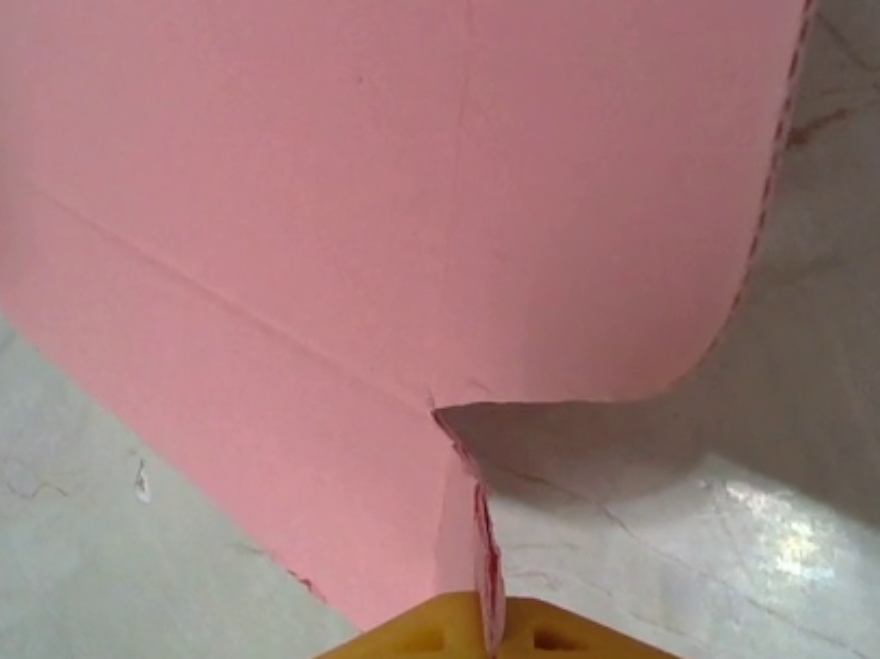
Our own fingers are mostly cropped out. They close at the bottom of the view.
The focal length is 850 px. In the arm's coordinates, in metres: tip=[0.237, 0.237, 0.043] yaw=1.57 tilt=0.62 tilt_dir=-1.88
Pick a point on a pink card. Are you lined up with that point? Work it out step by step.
Pink card: at (381, 109)
Spot straight below the gripper: (621, 523)
Error right in the picture ≈ -0.038 m
Error up in the picture ≈ 0.056 m
Picture right, in the arm's axes = (cos(yaw), sin(yaw)) = (cos(1.57), sin(1.57)) = (0.001, 1.000)
Picture up, in the arm's axes = (-sin(yaw), cos(yaw)) = (-1.000, 0.001)
Move = error right × picture right + error up × picture up = -0.038 × (0.001, 1.000) + 0.056 × (-1.000, 0.001) = (-0.056, -0.038) m
New position = tip + move = (0.237, 0.237) + (-0.056, -0.038) = (0.181, 0.199) m
Length of the move = √((-0.056)² + (-0.038)²) = 0.068 m
Lined up (within 0.02 m)? 0.068 ≥ 0.02, so no
